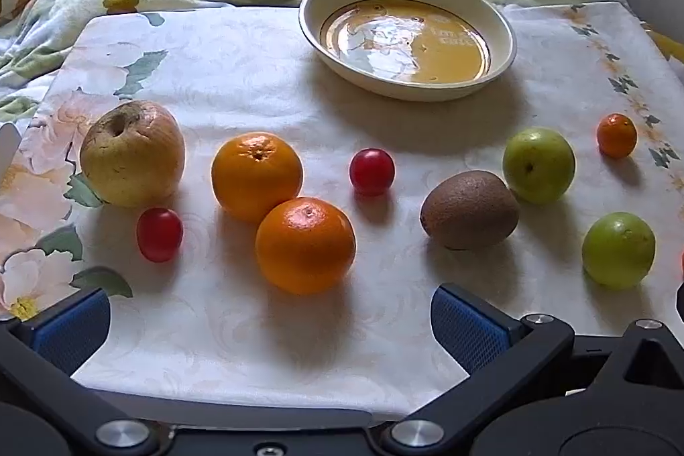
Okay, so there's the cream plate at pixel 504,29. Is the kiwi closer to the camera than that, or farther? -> closer
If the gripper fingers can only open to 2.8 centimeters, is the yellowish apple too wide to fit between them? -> yes
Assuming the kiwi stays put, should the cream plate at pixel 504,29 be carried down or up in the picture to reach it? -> down
